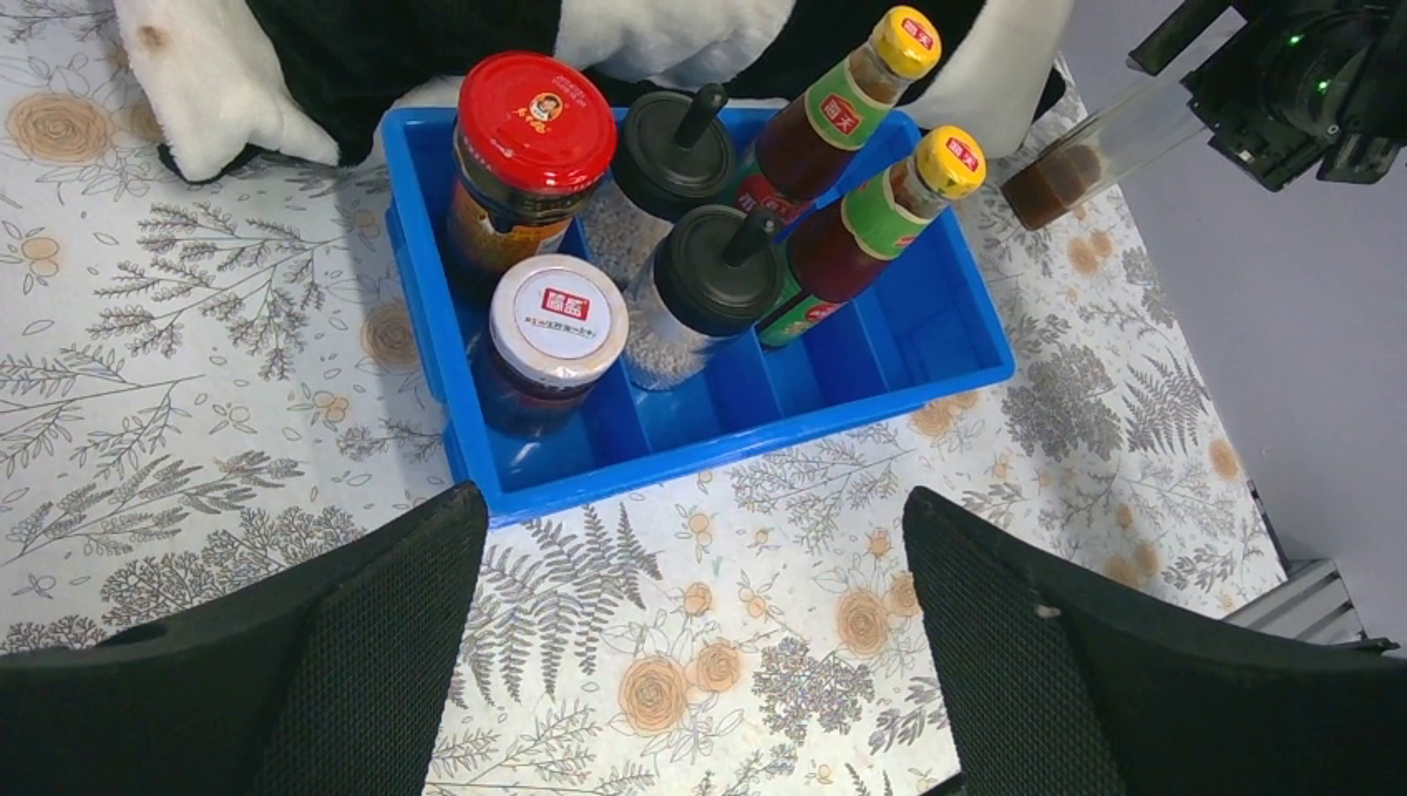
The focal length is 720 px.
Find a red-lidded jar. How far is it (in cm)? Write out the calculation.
Location: (535, 131)
Edge pixels: (458, 172), (593, 189)
Size in the image = √((593 − 458)² + (189 − 172)²) = 136 px
Physical size ≈ 5.7 cm
Distance from the camera = focal length × physical size / size in the image = 720 × 5.7 / 136 = 30.2 cm
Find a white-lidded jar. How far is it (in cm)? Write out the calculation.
Location: (559, 322)
Edge pixels: (488, 329), (610, 366)
Size in the image = √((610 − 488)² + (366 − 329)²) = 127 px
Physical size ≈ 5.4 cm
Distance from the camera = focal length × physical size / size in the image = 720 × 5.4 / 127 = 30.6 cm
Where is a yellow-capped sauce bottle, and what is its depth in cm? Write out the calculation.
Location: (813, 136)
Edge pixels: (805, 92), (860, 147)
Size in the image = √((860 − 805)² + (147 − 92)²) = 78 px
Physical size ≈ 4.1 cm
Distance from the camera = focal length × physical size / size in the image = 720 × 4.1 / 78 = 37.8 cm
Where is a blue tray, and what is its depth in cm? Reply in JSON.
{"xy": [911, 347], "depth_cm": 52.1}
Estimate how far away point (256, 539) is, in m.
0.329
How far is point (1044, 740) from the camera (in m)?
0.088
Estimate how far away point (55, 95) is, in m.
0.347
